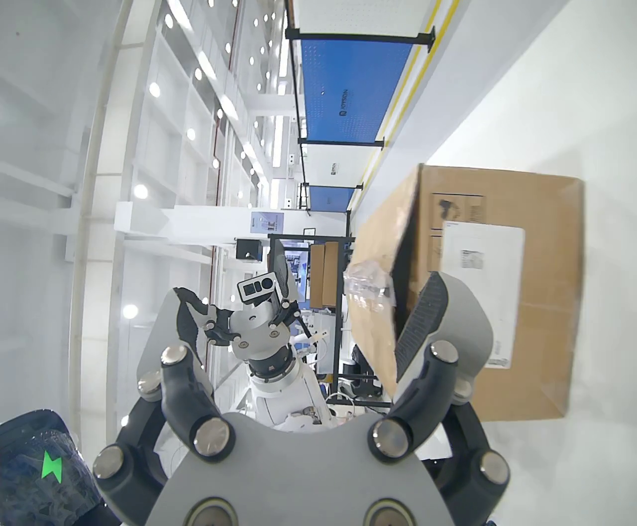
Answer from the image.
Which is nearer in depth, the spot at <526, 307> or the spot at <361, 425>?
Of the two, the spot at <526, 307> and the spot at <361, 425>, the one nearest the camera is the spot at <361, 425>.
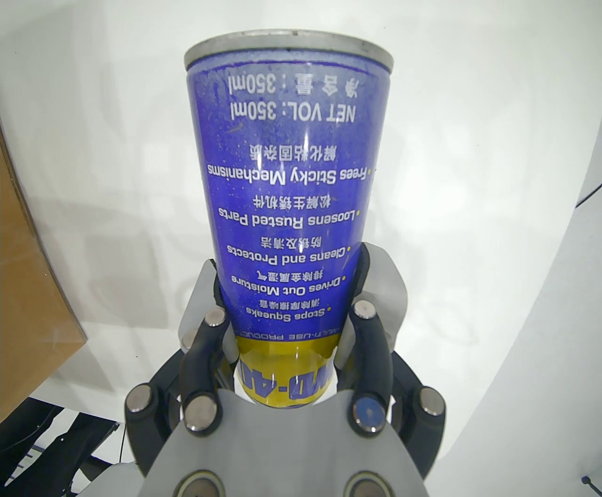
Which is nearer in depth, the spot at <295, 271> or the spot at <486, 226>?
Of the two, the spot at <295, 271> and the spot at <486, 226>, the one nearest the camera is the spot at <295, 271>.
